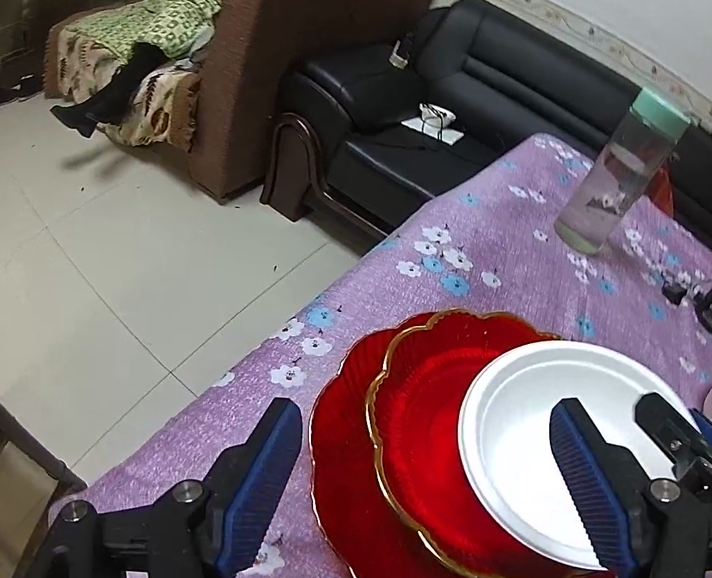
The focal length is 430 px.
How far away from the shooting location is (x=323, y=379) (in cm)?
25.9

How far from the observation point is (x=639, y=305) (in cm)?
41.7

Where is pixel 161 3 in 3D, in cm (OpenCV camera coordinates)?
(-91.5, -122.5, 141.3)

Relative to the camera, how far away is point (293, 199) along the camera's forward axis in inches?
57.29

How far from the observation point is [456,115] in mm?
1417

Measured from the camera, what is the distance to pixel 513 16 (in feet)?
4.365

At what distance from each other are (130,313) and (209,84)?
0.719m

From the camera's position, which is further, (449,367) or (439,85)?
(439,85)

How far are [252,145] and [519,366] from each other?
4.441 feet

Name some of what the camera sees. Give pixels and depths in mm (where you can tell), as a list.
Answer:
- larger red plate (352, 504): 176 mm
- tiled floor (47, 255)
- white plate (532, 428): 182 mm
- gold-rimmed red plate (428, 414): 210 mm
- purple flowered tablecloth (483, 234): 400 mm

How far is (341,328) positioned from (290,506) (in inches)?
5.01

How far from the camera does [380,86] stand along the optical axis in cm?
125.4

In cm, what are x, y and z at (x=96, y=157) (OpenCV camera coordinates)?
(-111.0, -53.6, 148.5)

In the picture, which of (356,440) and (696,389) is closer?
(356,440)

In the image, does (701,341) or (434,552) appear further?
(701,341)

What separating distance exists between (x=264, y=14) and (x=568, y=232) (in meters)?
0.996

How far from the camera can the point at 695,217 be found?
45.42 inches

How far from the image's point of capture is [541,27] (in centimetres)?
137.1
